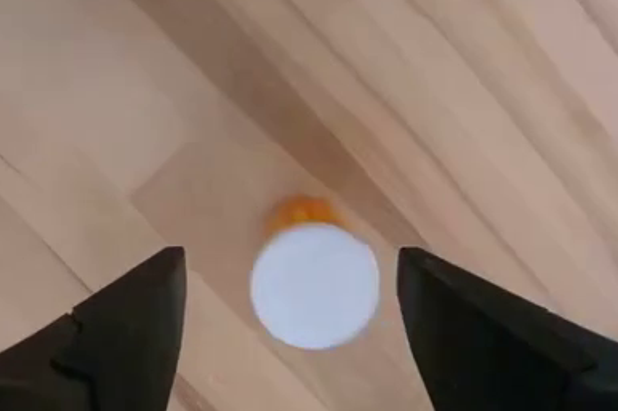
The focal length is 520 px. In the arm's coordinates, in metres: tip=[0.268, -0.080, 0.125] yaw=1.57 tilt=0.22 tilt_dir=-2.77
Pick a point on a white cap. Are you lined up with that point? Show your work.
White cap: pixel (314, 279)
Where the gripper would land: (295, 173)
Error right in the picture ≈ 0.007 m
Error up in the picture ≈ -0.026 m
Picture right, in the arm's axes = (cos(yaw), sin(yaw)) = (cos(1.57), sin(1.57)) = (0.001, 1.000)
Picture up, in the arm's axes = (-sin(yaw), cos(yaw)) = (-1.000, 0.001)
Move = error right × picture right + error up × picture up = 0.007 × (0.001, 1.000) + (-0.026) × (-1.000, 0.001) = (0.026, 0.007) m
Goal = tip + move = (0.268, -0.080) + (0.026, 0.007) = (0.294, -0.073) m
Length of the move = √(0.026² + 0.007²) = 0.027 m
Lined up (within 0.02 m)? 0.027 ≥ 0.02, so no
